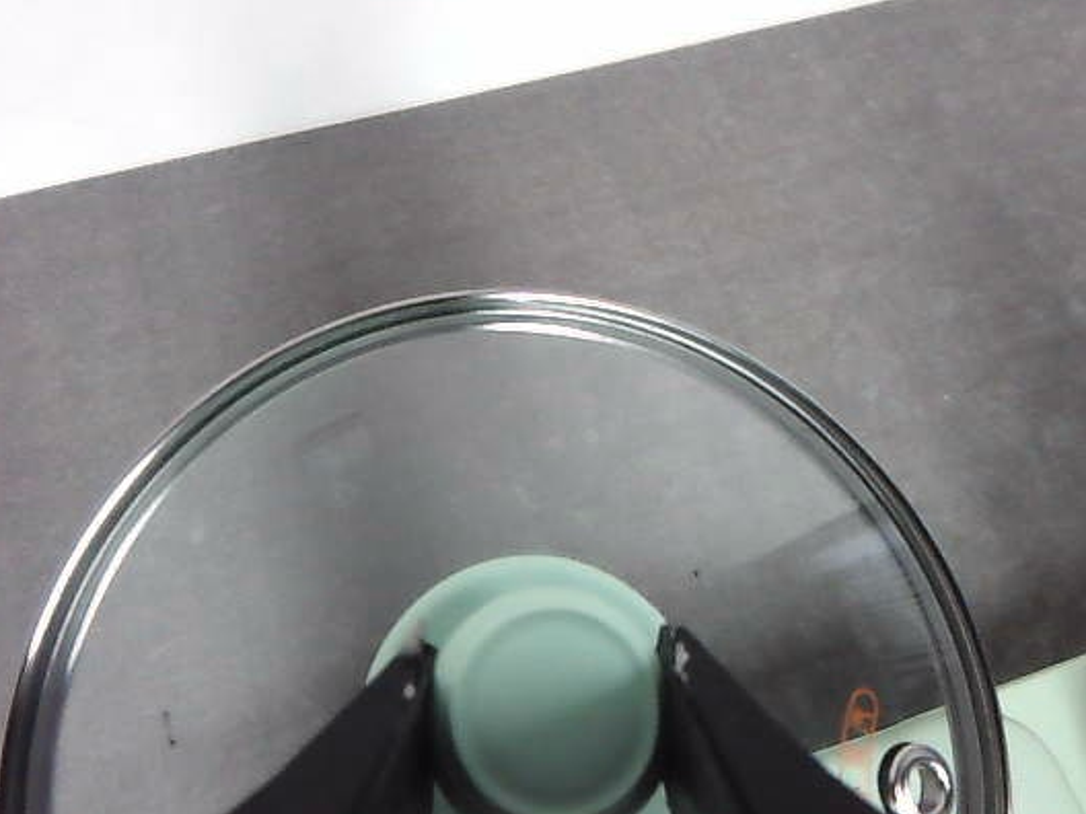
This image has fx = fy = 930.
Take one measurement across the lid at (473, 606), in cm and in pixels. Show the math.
True size: about 14.5 cm
Opposite edges: (49, 608), (960, 604)
Apparent size = sqrt((960 - 49)^2 + (608 - 604)^2) = 911 px
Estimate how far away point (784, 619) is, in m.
0.388
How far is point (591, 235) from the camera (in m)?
0.486
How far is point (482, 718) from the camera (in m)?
0.105
